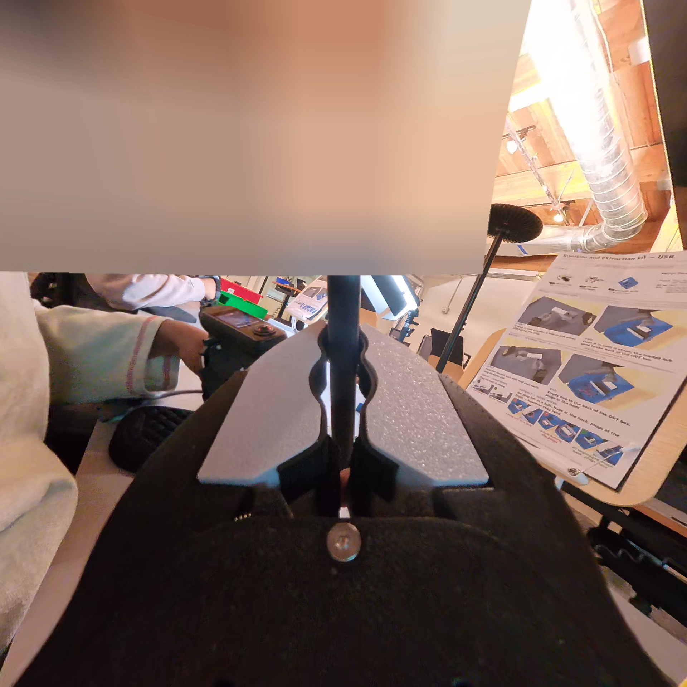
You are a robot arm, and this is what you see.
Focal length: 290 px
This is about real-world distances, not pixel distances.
1. Now find how far the point at column 420, row 476 is from the point at column 98, row 287. Reply in plain English.
The Euclidean distance from the point at column 98, row 287 to the point at column 420, row 476 measures 98.0 centimetres.
2. What is the direct line distance between the point at column 294, row 356 and the point at column 564, row 67? Reply in plain English.
The distance separating the point at column 294, row 356 and the point at column 564, row 67 is roughly 236.2 centimetres.
3. Seen from the camera, which is farther off, the point at column 98, row 287 or the point at column 601, row 94? Reply in plain English.
Between the point at column 98, row 287 and the point at column 601, row 94, the one lying at greater depth is the point at column 601, row 94.
4. Is it the case that the point at column 177, row 440 lies farther from the camera than the point at column 294, row 356? Return a boolean.
False
5. Who is nearer to the camera, the point at column 420, row 476 or the point at column 564, row 323? Reply in plain English.
Between the point at column 420, row 476 and the point at column 564, row 323, the one that comes first in depth is the point at column 420, row 476.
6. Depth estimate for the point at column 564, row 67, please. Reply in plain English.
Along the camera's viewing axis, the point at column 564, row 67 is 152.6 centimetres out.
